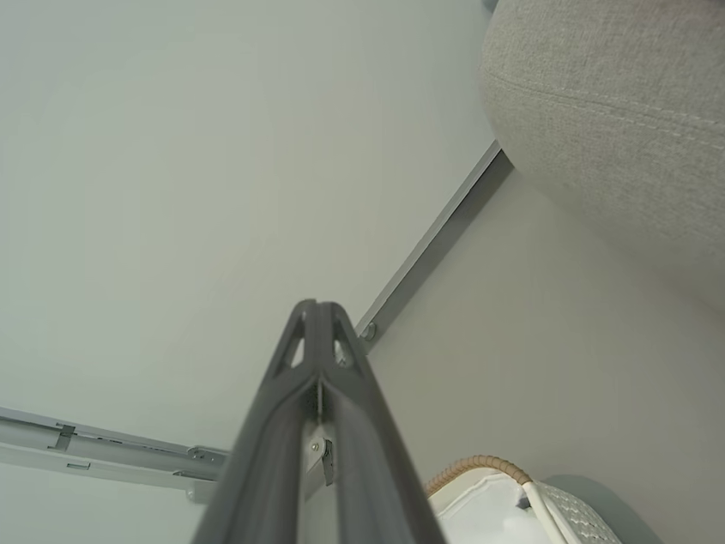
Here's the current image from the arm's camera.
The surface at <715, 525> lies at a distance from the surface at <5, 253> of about 34.0 inches.
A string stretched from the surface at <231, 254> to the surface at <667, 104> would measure 22.3 inches.
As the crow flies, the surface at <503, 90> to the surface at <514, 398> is 16.0 inches.
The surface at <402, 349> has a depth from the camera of 31.1 inches.
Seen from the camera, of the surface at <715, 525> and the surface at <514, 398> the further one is the surface at <514, 398>.
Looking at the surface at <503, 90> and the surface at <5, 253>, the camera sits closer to the surface at <503, 90>.
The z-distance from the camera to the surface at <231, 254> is 25.5 inches.
